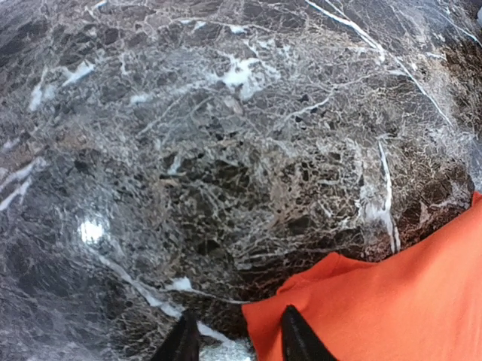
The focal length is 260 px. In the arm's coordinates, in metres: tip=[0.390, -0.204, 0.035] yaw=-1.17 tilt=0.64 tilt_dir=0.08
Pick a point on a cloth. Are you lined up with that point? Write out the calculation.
Cloth: pixel (409, 306)
Going straight down, the gripper lands at: (229, 303)
Gap right in the image: about 0.088 m
Gap up in the image: about -0.010 m
Image right, in the arm's axes = (cos(yaw), sin(yaw)) = (cos(-1.17), sin(-1.17)) = (0.390, -0.921)
Image up, in the arm's axes = (-sin(yaw), cos(yaw)) = (0.921, 0.390)
Move = gap right * image right + gap up * image up = 0.088 * (0.390, -0.921) + (-0.010) * (0.921, 0.390) = (0.025, -0.085) m
Target = tip + move = (0.390, -0.204) + (0.025, -0.085) = (0.415, -0.289) m
Length of the move = sqrt(0.025^2 + (-0.085)^2) = 0.089 m
Lined up (within 0.02 m)? 0.089 >= 0.02, so no
